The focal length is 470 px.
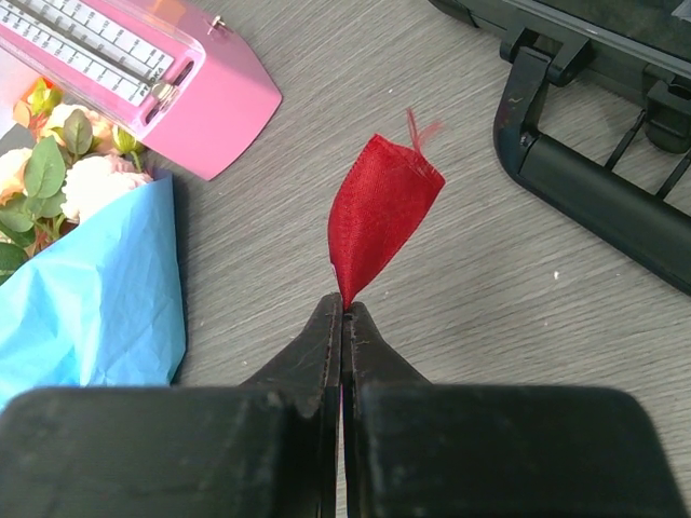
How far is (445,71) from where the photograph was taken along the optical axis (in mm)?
277

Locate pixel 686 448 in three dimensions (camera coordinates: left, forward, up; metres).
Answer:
(-0.140, 0.188, -0.078)

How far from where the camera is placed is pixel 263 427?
0.112 ft

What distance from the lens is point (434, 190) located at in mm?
138

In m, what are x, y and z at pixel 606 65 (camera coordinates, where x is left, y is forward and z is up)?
(-0.109, 0.192, 0.081)

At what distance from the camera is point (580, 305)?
217mm

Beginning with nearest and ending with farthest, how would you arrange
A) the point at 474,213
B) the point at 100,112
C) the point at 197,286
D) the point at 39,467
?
the point at 39,467
the point at 474,213
the point at 100,112
the point at 197,286

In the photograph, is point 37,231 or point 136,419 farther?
point 37,231

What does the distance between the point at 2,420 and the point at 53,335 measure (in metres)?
0.34

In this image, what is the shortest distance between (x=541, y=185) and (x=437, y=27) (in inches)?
5.13

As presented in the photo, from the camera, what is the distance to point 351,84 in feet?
1.03

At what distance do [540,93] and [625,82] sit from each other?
0.03 m

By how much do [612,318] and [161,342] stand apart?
0.28 m

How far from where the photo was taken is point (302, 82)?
339 millimetres

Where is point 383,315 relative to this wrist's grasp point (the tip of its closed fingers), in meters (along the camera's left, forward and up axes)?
(-0.023, 0.123, -0.016)

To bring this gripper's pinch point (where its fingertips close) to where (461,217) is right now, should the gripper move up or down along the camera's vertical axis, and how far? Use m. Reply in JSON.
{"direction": "up", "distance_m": 0.040}

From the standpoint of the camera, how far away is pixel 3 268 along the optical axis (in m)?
0.37

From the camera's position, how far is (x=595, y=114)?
0.744 feet

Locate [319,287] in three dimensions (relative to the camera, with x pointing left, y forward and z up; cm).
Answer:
(1.7, 30.2, -1.8)

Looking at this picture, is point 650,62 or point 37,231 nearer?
point 650,62

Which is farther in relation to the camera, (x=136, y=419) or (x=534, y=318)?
(x=534, y=318)

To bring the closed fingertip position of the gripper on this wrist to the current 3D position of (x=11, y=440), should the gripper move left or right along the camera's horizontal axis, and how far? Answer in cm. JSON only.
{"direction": "left", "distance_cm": 2.2}

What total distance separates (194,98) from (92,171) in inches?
5.35

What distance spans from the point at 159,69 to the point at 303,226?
0.451 ft

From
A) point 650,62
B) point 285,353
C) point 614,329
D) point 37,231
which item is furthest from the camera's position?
point 37,231

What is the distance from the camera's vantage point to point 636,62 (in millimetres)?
176

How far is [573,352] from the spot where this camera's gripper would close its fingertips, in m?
0.13
